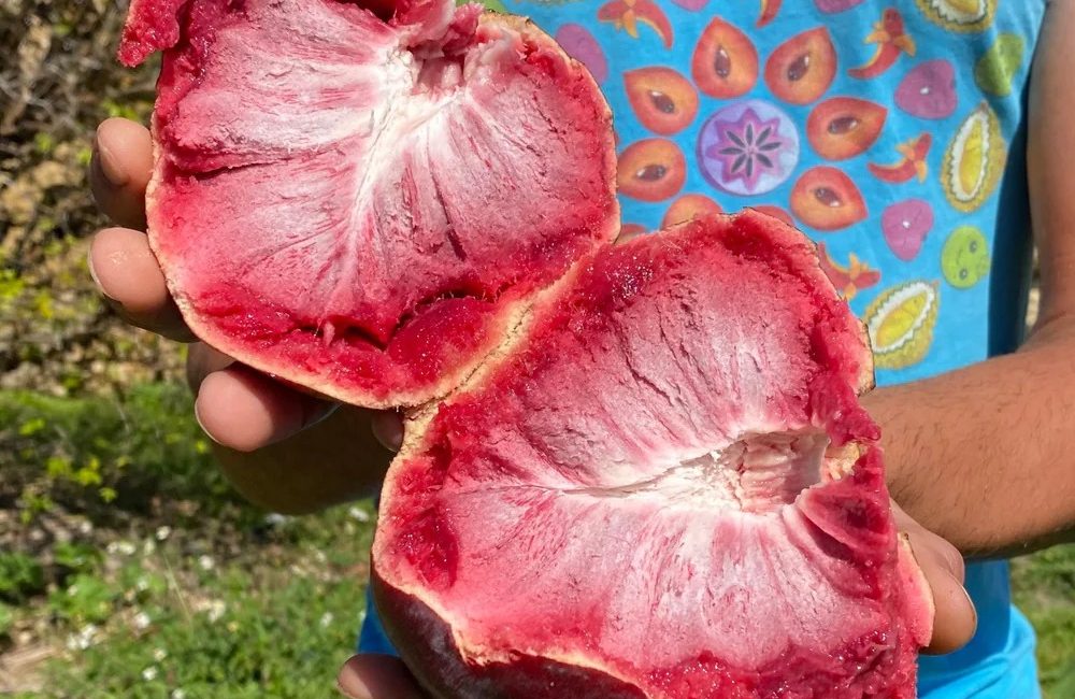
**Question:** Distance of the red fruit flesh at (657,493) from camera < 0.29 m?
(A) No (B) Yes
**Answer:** (A)

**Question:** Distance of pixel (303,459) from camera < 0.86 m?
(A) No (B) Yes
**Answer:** (B)

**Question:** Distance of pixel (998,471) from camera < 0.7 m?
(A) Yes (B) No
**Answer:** (A)

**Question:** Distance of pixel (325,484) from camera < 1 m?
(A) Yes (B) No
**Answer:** (A)

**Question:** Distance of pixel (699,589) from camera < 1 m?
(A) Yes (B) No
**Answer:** (A)

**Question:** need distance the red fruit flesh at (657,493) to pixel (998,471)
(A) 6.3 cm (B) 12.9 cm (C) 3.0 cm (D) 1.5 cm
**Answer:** (B)

